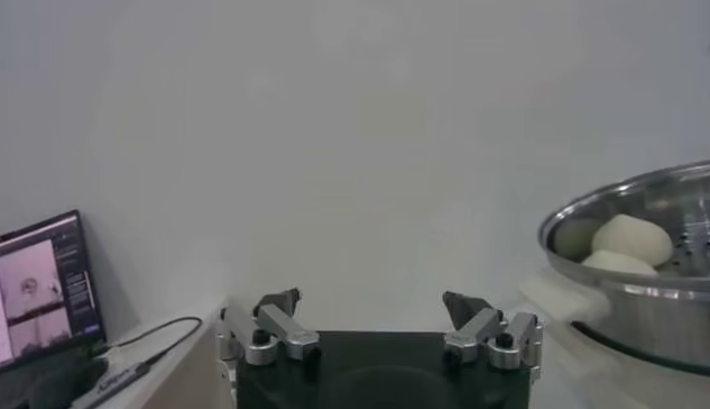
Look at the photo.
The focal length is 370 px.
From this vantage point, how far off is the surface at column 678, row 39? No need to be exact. ~60 cm.
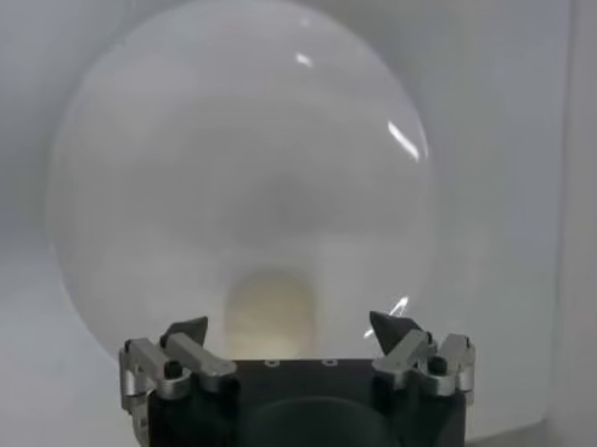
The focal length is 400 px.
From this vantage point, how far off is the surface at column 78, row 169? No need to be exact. ~27 cm.
